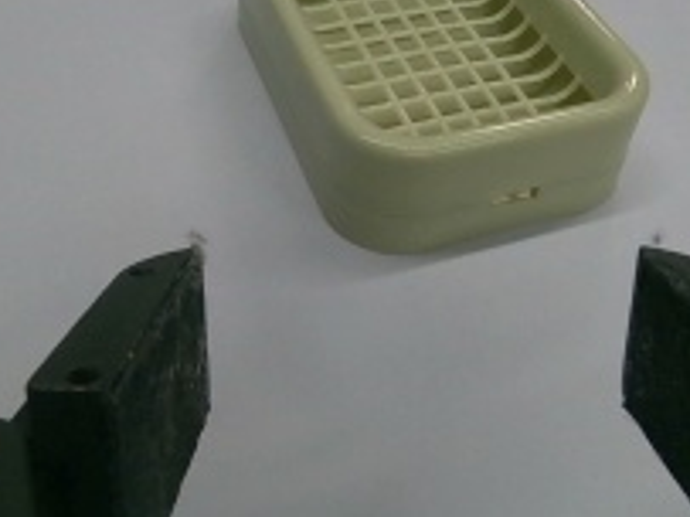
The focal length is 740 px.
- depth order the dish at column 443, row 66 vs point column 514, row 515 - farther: dish at column 443, row 66
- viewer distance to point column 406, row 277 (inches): 7.2
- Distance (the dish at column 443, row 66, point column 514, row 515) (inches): 5.1
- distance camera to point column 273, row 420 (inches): 6.1
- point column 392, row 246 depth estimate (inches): 7.2
